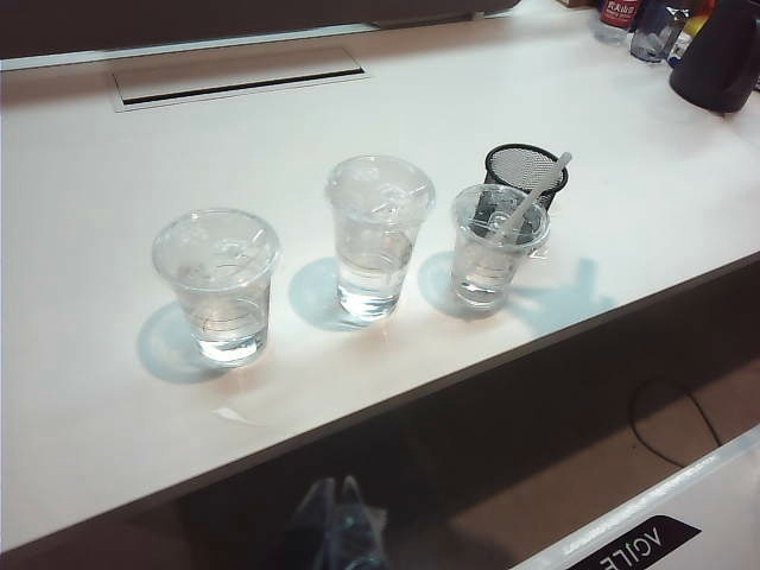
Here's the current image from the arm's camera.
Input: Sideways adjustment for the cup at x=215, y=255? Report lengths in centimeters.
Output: 13.2cm left
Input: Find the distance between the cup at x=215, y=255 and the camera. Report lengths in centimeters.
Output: 42.7cm
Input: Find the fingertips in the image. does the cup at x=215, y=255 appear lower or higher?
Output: higher
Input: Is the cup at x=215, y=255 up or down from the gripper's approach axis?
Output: down
